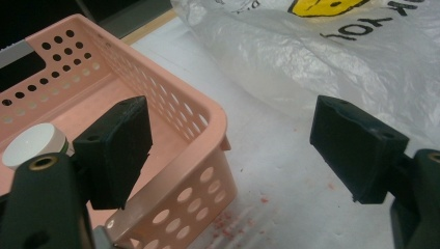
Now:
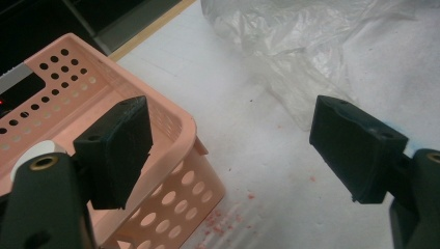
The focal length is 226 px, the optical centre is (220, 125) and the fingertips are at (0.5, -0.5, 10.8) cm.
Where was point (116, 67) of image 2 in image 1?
[130, 51]
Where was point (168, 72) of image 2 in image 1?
[177, 65]
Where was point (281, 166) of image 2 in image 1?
[297, 170]
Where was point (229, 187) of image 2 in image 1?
[241, 188]
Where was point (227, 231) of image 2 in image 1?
[238, 236]
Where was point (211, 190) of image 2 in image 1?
[225, 190]
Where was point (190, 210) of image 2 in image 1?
[202, 209]
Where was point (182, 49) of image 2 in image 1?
[192, 43]
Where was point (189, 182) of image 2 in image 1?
[207, 179]
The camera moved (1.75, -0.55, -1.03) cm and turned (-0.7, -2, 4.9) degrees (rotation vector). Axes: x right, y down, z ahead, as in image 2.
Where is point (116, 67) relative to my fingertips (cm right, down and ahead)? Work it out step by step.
Match in image 1: (130, 51)
Lens distortion: small
With the camera's turn undone = (130, 51) rotated by (0.7, 2, -4.9) degrees = (133, 57)
Disparity in x = 133 − 116 = 17 px
Pixels from centre = 133 − 220 = -87 px
Depth = (focal length × move right − pixels from centre × move ahead) ÷ disparity = (226 × 1.75 − (-87) × (-1.03)) ÷ 17 = (395.5 − 89.61) ÷ 17 = 305.89 ÷ 17 = 18.0 cm
Right of the camera = (x − centre x) × depth ÷ focal length = (116 − 220) × 18.0 ÷ 226 = -8.3 cm
Down from the camera = (y − centre y) × depth ÷ focal length = (67 − 125) × 18.0 ÷ 226 = -4.6 cm
Offset = (right, down, depth) − fingertips = (-8.3, -4.6, 18.0) − (0.5, -0.5, 10.8) = (-8.8, -4.1, 7.2) cm
Between the fingers? no
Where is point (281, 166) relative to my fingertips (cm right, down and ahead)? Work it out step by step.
Match in image 1: (297, 170)
Lens distortion: small
With the camera's turn undone = (297, 170) rotated by (0.7, 2, -4.9) degrees = (309, 161)
Disparity in x = 309 − 281 = 28 px
Pixels from centre = 309 − 220 = 89 px
Depth = (focal length × move right − pixels from centre × move ahead) ÷ disparity = (226 × 1.75 − 89 × (-1.03)) ÷ 28 = (395.5 − (-91.67)) ÷ 28 = 487.17 ÷ 28 = 17.4 cm
Right of the camera = (x − centre x) × depth ÷ focal length = (281 − 220) × 17.4 ÷ 226 = 4.7 cm
Down from the camera = (y − centre y) × depth ÷ focal length = (166 − 125) × 17.4 ÷ 226 = 3.2 cm
Offset = (right, down, depth) − fingertips = (4.7, 3.2, 17.4) − (0.5, -0.5, 10.8) = (4.2, 3.7, 6.6) cm
Between the fingers? no
